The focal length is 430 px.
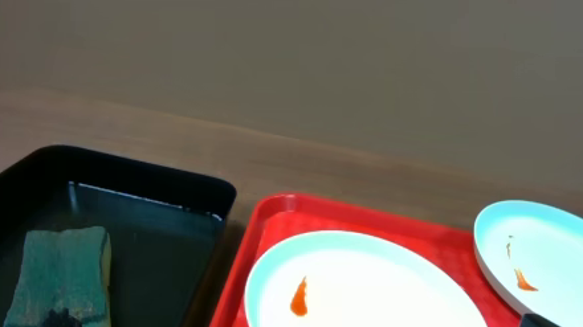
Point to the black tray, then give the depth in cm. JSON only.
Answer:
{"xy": [160, 186], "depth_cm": 40.5}

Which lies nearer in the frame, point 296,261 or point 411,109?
point 296,261

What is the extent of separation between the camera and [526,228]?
459mm

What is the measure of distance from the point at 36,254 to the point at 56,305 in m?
0.05

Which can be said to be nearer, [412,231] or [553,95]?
[412,231]

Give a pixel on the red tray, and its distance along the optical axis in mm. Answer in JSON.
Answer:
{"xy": [274, 217], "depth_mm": 428}

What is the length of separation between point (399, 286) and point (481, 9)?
0.37 metres

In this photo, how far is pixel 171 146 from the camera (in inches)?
20.90

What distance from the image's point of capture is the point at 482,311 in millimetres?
358

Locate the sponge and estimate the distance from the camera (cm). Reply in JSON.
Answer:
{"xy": [62, 283], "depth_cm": 27.1}

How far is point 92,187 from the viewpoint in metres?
0.41

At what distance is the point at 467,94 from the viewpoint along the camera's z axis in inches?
23.12

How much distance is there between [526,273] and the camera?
405 mm

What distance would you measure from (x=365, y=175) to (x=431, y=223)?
0.11 metres

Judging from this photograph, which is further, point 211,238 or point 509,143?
point 509,143

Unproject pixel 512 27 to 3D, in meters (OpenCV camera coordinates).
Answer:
(0.280, -0.173, 0.545)

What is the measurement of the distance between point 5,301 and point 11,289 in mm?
11

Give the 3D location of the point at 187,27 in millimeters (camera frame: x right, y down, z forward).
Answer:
(-132, -173, 561)

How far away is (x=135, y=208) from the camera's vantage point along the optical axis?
39.8 cm

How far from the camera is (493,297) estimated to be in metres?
0.38
